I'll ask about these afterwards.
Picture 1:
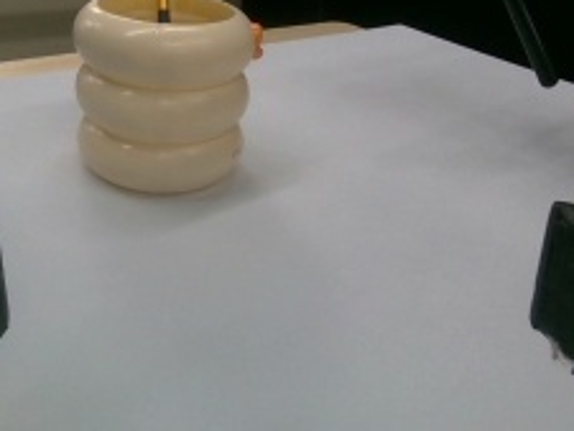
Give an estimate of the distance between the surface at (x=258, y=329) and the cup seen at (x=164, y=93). 131 millimeters.
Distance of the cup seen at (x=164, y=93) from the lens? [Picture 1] 282 millimeters.
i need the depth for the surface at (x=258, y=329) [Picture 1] 242 millimeters.
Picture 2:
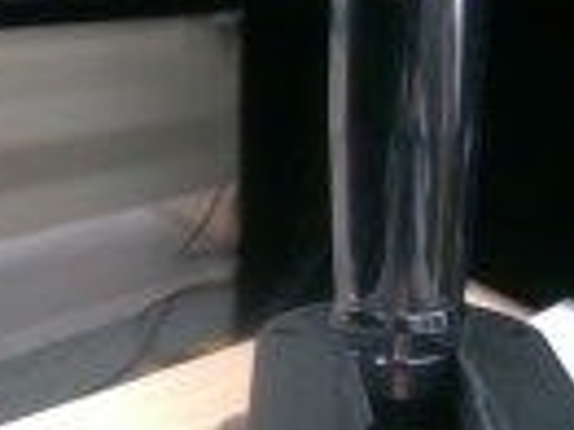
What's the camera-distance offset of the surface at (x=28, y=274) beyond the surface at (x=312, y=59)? 438 millimeters.
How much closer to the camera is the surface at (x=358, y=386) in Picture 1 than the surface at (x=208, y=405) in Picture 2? 291 millimeters.
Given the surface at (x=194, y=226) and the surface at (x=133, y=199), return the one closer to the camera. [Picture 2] The surface at (x=133, y=199).
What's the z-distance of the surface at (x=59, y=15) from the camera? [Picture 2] 1139 millimeters.
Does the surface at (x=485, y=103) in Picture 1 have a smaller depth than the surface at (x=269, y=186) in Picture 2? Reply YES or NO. YES.
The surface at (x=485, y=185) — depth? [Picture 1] 390 millimeters.
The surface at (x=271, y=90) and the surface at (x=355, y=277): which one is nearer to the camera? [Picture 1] The surface at (x=355, y=277).
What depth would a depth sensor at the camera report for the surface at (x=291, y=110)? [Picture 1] 450 millimeters.
